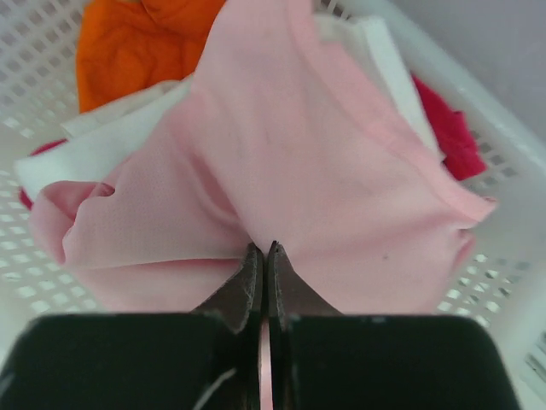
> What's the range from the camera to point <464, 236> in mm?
183 mm
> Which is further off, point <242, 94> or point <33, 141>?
point <33, 141>
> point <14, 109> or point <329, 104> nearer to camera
point <329, 104>
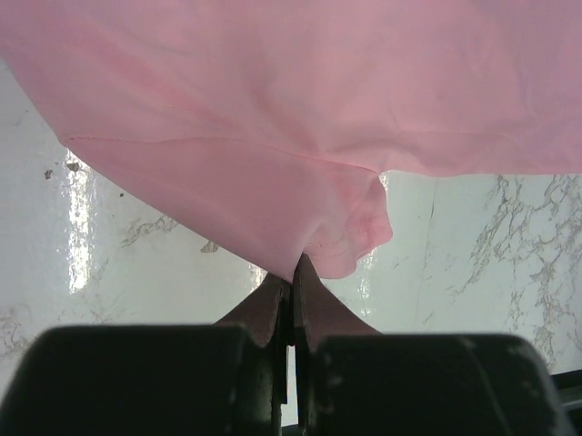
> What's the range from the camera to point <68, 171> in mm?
186 mm
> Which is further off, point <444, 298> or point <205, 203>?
point <444, 298>
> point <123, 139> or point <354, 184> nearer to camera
point <123, 139>
